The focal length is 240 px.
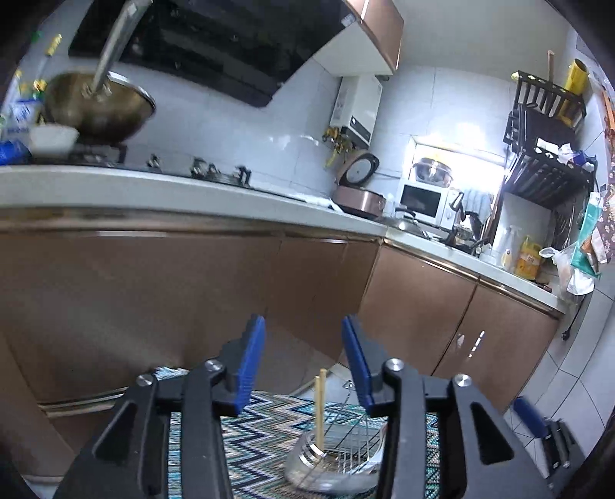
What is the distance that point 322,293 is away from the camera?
0.738 metres

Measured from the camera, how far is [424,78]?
1.225m

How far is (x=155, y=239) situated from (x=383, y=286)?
89.9 centimetres

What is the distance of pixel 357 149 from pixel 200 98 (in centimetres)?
106.5

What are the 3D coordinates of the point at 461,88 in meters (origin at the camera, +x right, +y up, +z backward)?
(1.131, 1.223, -1.076)

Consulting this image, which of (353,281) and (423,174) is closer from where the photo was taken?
(353,281)

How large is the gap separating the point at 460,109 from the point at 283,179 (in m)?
1.349

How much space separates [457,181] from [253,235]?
1462 mm

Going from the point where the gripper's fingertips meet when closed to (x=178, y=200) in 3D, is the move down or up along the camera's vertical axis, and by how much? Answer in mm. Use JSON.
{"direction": "up", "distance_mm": 117}

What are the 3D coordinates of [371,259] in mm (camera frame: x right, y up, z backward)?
(280, -4, -960)

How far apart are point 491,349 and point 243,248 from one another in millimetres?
985

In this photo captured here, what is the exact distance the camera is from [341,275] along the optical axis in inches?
31.07

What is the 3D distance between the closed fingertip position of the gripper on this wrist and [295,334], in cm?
60.3

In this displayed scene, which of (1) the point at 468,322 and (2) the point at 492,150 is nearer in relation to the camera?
(1) the point at 468,322

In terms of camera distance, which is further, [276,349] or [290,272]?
[276,349]

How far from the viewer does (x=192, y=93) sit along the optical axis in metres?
0.667

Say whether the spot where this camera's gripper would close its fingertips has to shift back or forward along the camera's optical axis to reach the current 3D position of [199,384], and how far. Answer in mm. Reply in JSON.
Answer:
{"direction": "back", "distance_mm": 62}

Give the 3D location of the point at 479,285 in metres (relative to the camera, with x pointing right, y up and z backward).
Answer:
(0.679, -0.106, -0.726)

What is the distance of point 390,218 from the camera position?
3.367 ft

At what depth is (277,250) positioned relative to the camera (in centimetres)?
50.6

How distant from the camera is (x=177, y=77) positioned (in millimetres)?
587

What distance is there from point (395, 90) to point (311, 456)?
204.0 cm

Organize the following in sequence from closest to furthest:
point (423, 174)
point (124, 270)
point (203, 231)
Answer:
point (124, 270) → point (203, 231) → point (423, 174)

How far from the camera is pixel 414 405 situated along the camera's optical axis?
61 mm

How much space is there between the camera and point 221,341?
469mm

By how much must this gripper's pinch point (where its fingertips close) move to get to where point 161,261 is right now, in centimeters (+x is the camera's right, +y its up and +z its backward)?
(-21.7, 2.9, -18.1)

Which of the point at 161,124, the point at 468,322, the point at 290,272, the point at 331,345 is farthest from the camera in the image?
the point at 331,345
